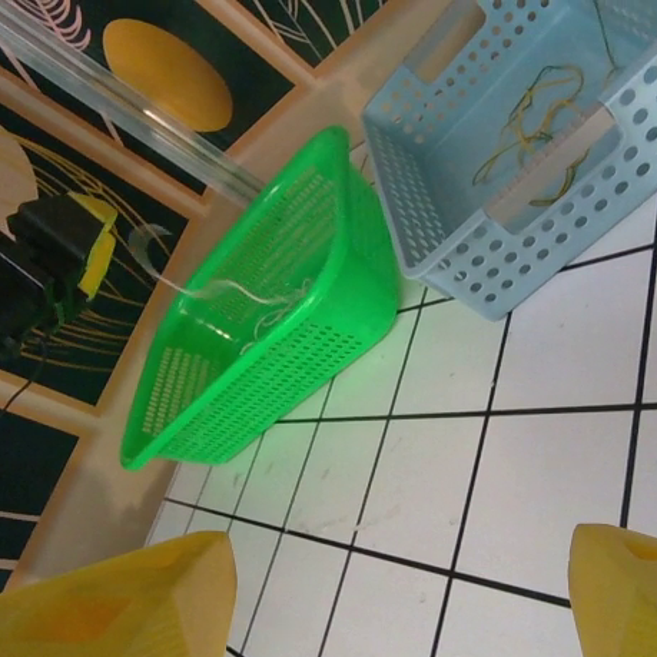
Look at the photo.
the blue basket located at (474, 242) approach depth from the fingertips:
0.262 m
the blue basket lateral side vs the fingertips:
right
